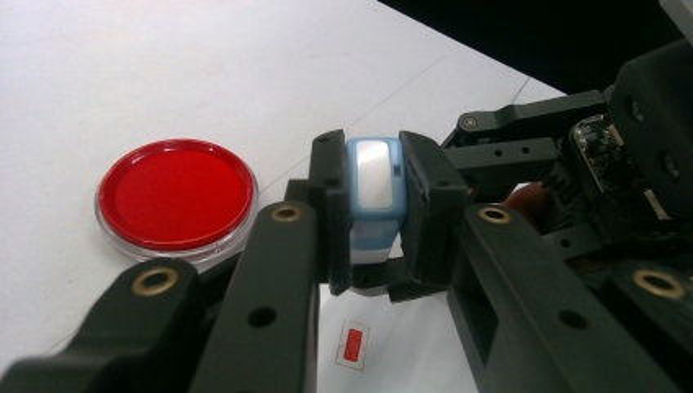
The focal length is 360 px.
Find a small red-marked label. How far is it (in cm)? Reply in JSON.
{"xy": [350, 359], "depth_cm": 16.6}
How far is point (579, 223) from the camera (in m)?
0.124
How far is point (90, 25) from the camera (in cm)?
28.4
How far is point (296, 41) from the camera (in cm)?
34.9
